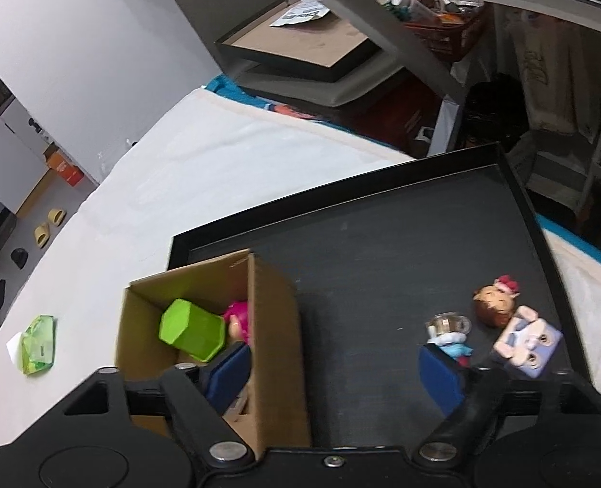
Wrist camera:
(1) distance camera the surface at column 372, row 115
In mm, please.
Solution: 640 millimetres
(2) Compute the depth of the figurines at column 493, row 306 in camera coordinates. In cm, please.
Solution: 24.7 centimetres
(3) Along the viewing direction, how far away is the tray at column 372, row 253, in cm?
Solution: 34.5 centimetres
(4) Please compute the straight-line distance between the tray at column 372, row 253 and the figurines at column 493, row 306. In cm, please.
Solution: 13.3 centimetres
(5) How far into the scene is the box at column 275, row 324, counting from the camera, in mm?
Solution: 272 millimetres
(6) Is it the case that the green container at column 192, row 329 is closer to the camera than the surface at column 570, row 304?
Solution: no
